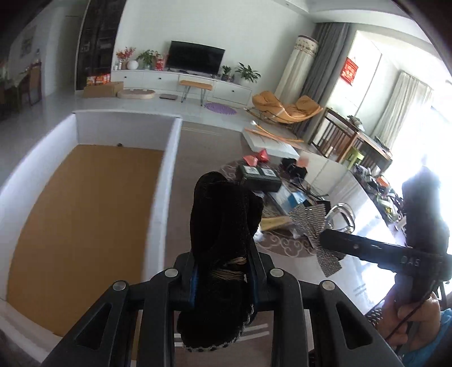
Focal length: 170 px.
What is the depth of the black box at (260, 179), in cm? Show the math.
True size ≈ 11.0 cm
Opposite edges: (236, 176), (281, 182)
Size in pixels = √((281 - 236)² + (182 - 176)²) = 45 px
Depth = focal length · true size / size in pixels = 170 · 11.0 / 45 = 41.6 cm
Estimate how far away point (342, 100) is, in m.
2.002
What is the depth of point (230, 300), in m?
0.085
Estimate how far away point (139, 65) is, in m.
2.048
